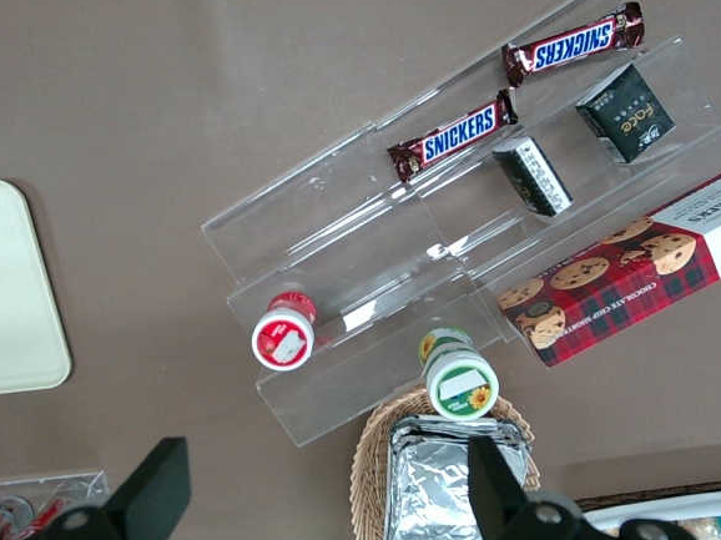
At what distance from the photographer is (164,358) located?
610 millimetres

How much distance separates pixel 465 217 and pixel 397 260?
3.73 inches

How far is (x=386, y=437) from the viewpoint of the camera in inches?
24.33

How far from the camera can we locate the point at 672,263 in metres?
0.38

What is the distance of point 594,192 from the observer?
22.25 inches

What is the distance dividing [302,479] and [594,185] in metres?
0.52

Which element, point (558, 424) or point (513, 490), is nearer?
point (513, 490)

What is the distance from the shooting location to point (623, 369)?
0.62 metres

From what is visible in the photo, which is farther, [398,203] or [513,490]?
[398,203]

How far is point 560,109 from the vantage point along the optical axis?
0.54m

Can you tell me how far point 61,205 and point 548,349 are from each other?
0.53 metres

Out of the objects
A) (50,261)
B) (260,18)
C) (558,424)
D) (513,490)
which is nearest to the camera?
(513,490)

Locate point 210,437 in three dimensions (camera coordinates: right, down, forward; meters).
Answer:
(-0.192, 0.214, 0.636)

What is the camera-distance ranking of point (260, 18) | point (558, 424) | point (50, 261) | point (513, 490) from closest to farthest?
point (513, 490) → point (260, 18) → point (50, 261) → point (558, 424)

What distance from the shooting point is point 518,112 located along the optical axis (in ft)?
1.69

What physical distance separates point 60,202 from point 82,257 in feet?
0.21

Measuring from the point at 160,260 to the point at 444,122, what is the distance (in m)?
0.36

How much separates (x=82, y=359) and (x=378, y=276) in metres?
0.38

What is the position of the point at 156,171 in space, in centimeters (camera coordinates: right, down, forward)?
(-22.8, -11.0, 55.7)

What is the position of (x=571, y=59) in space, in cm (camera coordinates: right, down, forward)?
(21.4, -21.3, 50.3)

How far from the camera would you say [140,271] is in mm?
584

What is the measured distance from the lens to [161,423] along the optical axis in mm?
634

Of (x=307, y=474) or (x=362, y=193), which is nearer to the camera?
(x=362, y=193)
